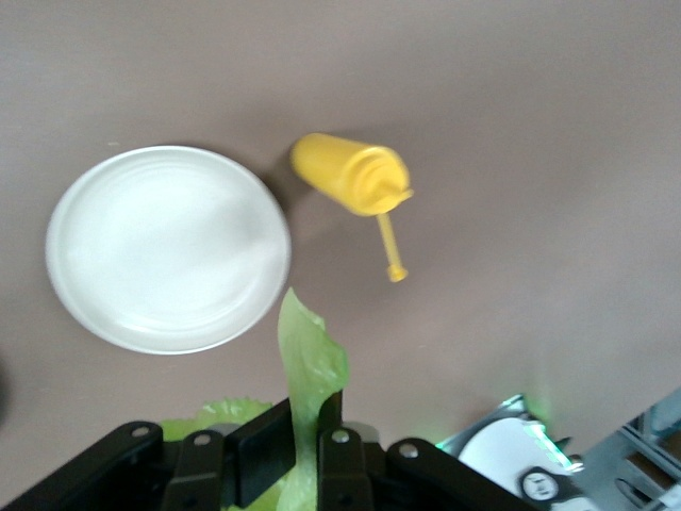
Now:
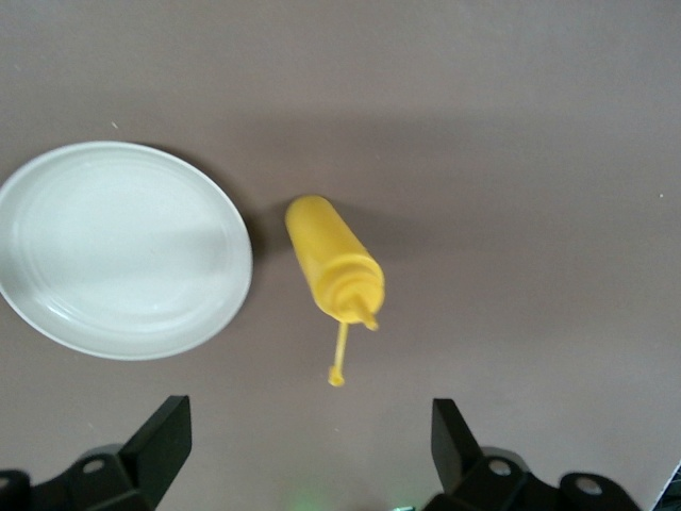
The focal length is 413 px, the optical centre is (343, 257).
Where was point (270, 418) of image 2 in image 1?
[360, 357]
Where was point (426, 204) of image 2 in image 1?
[415, 98]
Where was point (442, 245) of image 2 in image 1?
[447, 131]
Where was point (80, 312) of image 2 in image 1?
[158, 322]
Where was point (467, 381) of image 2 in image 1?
[526, 254]
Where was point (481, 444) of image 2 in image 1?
[564, 310]
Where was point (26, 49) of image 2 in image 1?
[12, 107]
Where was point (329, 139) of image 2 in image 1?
[300, 74]
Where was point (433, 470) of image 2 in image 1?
[529, 353]
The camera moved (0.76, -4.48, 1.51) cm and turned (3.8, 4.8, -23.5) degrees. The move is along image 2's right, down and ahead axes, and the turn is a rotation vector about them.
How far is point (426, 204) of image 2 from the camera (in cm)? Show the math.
Same point in image 1: (415, 98)
Lens distortion: small
With the camera's turn undone = (415, 98) rotated by (-3.8, -4.8, 23.5) degrees = (429, 163)
Shift in y = 163 - 204 = -41 px
Pixels from centre = 163 - 257 = -94 px
Depth = (focal length × move down - pixels from centre × move ahead) / shift = (413 × (-4.48) - (-94) × 1.51) / (-41) = (-1850.24 - (-141.94)) / (-41) = -1708.3 / (-41) = 41.7 cm
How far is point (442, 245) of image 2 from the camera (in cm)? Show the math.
Same point in image 1: (447, 131)
Lens distortion: small
With the camera's turn undone = (447, 131) rotated by (-3.8, -4.8, 23.5) degrees = (445, 205)
Shift in y = 205 - 245 = -40 px
Pixels from centre = 205 - 257 = -52 px
Depth = (focal length × move down - pixels from centre × move ahead) / shift = (413 × (-4.48) - (-52) × 1.51) / (-40) = (-1850.24 - (-78.52)) / (-40) = -1771.72 / (-40) = 44.3 cm
